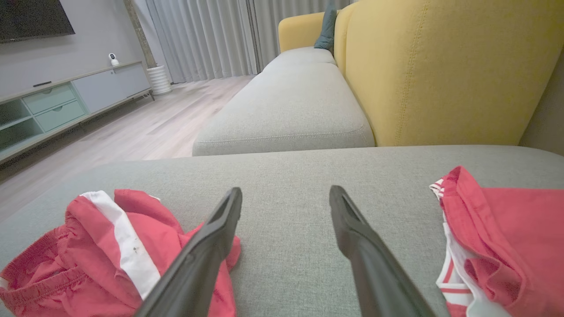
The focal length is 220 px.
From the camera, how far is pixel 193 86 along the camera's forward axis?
10.885ft

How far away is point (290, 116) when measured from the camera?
2.146ft

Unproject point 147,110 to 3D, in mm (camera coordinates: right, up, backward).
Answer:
(-1558, 763, -2476)

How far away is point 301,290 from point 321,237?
63mm

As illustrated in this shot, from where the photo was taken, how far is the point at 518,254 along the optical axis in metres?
0.16

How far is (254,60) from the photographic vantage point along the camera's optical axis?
3393 mm

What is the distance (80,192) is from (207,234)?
51.0 cm

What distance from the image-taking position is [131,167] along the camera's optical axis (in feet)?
1.62

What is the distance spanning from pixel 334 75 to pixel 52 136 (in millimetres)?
2318

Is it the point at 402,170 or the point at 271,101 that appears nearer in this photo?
the point at 402,170

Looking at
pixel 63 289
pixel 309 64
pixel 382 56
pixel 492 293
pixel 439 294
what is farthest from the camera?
pixel 309 64

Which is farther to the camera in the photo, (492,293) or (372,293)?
(492,293)

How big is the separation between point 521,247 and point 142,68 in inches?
136.56

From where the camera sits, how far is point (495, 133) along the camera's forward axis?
46.3 cm

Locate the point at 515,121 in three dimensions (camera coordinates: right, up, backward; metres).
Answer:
(0.506, 0.120, -0.446)

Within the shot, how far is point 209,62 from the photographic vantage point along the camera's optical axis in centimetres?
355.9

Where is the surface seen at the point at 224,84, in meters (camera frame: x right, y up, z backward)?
(-0.833, 1.320, -3.114)

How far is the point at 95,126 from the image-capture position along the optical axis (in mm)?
2222

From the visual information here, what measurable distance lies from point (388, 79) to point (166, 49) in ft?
13.64

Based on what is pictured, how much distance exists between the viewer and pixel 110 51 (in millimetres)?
2610

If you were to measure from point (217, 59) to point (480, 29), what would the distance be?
3822 mm

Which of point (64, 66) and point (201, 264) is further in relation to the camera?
point (64, 66)

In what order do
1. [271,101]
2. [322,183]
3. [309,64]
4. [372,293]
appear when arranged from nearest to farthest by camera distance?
[372,293], [322,183], [271,101], [309,64]
